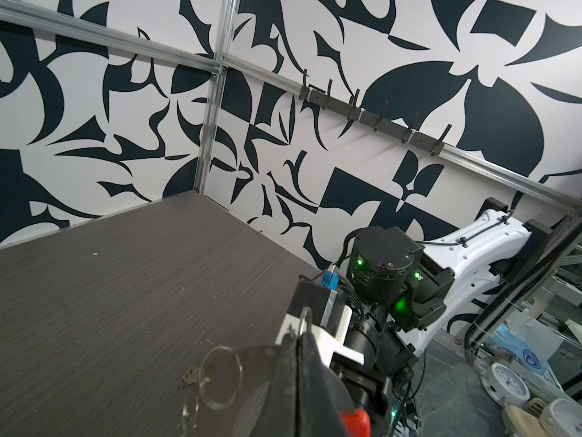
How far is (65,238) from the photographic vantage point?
1.894 feet

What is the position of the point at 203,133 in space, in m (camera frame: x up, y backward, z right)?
(0.290, -0.881, -0.315)

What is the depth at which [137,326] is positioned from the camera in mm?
471

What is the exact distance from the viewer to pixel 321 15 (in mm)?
635

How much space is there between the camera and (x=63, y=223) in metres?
0.616

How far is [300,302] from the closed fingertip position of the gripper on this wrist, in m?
0.076

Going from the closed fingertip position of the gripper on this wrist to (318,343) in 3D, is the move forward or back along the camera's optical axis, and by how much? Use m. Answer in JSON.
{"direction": "forward", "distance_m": 0.059}

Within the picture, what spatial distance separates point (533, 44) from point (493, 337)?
0.696m

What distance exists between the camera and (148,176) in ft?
2.527

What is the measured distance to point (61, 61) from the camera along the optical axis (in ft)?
1.572

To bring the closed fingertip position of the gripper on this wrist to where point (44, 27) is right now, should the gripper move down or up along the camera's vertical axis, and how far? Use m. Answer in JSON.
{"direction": "up", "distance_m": 0.355}

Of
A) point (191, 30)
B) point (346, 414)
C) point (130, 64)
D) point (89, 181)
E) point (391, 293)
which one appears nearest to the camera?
point (346, 414)

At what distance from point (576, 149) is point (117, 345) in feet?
3.199

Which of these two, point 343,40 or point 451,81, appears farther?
point 343,40

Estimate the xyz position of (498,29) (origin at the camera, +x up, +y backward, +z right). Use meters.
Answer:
(0.381, -0.500, 0.448)

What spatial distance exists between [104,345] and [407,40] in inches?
33.96

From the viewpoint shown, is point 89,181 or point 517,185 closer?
point 517,185

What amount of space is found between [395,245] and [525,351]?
2.540 feet

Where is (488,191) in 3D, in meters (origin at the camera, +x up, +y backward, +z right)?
(0.063, -0.587, 0.488)

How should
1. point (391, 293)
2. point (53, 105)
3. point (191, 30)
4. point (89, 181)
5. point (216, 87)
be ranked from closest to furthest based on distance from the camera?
point (391, 293) → point (53, 105) → point (89, 181) → point (191, 30) → point (216, 87)

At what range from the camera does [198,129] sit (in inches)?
33.82

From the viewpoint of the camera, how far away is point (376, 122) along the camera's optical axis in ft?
2.047

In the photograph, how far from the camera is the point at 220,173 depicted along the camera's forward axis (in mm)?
935

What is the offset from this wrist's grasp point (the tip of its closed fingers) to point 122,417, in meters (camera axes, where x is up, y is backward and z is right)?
(-0.218, -0.269, -0.242)

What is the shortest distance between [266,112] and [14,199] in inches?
24.78

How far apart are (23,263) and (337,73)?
818 mm

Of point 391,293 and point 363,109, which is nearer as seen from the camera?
point 391,293
